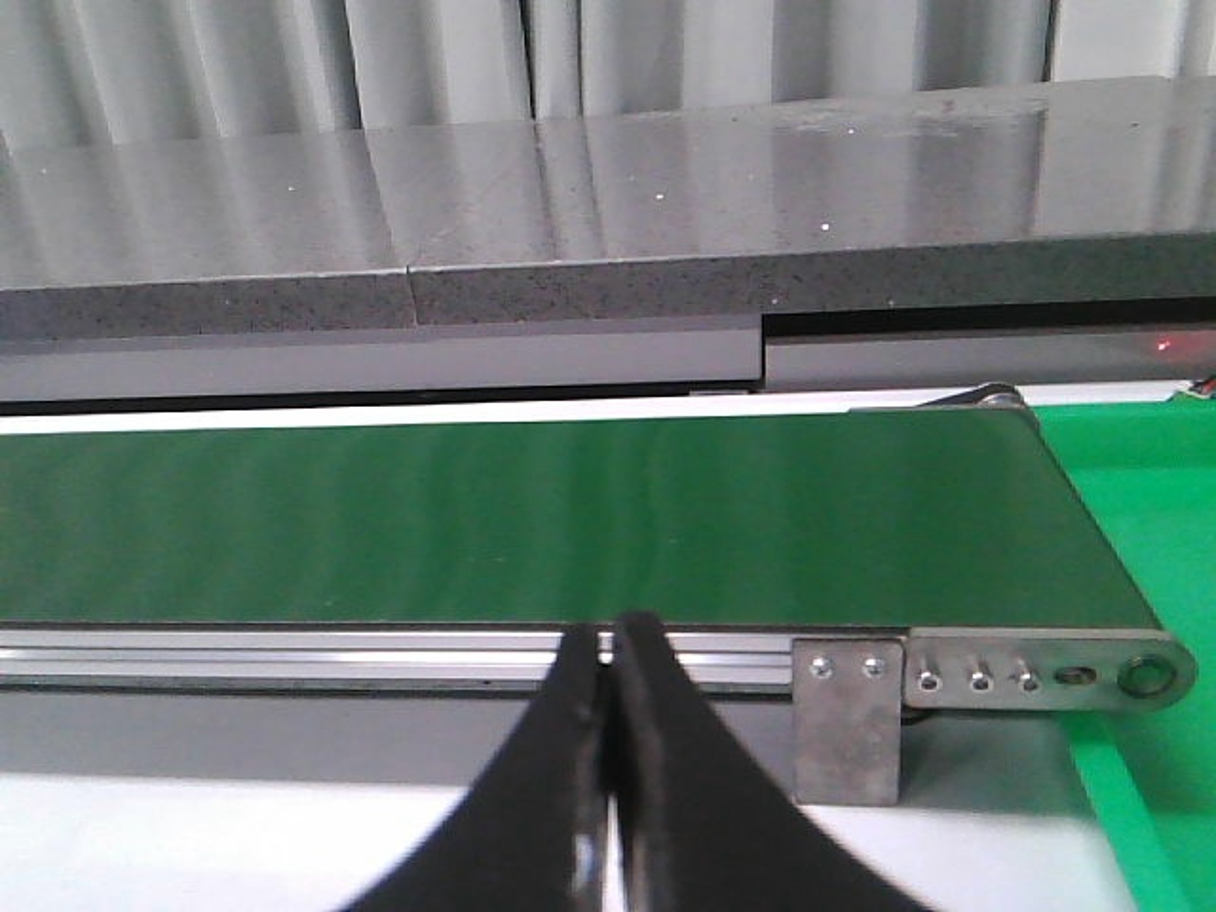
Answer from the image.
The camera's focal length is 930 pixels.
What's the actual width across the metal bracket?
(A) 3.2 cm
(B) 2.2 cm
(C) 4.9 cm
A

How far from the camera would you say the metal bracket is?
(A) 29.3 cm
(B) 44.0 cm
A

